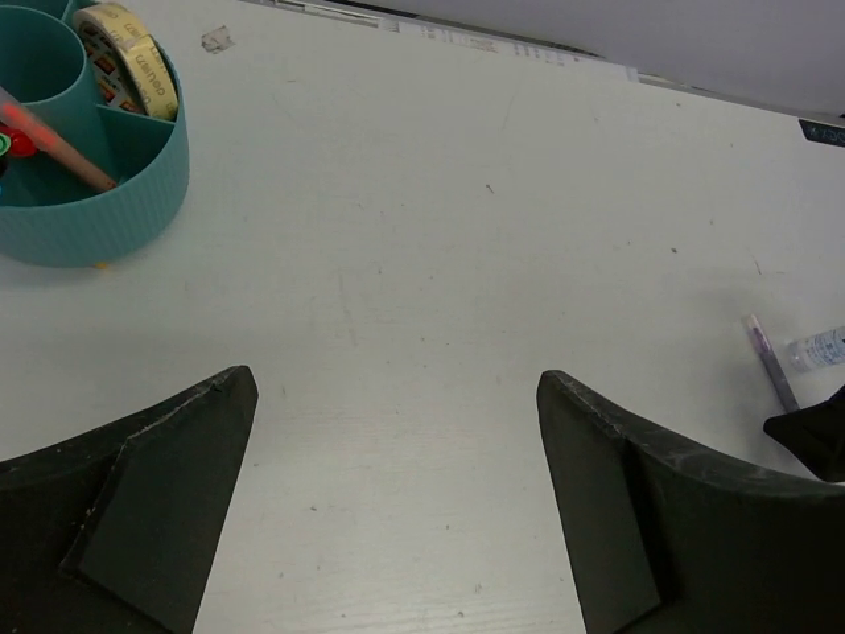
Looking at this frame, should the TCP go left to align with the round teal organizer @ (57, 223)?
Yes
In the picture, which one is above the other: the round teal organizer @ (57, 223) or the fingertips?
The round teal organizer @ (57, 223)
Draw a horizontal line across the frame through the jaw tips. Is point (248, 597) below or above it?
Below
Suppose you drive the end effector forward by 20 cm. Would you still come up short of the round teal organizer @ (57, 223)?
No
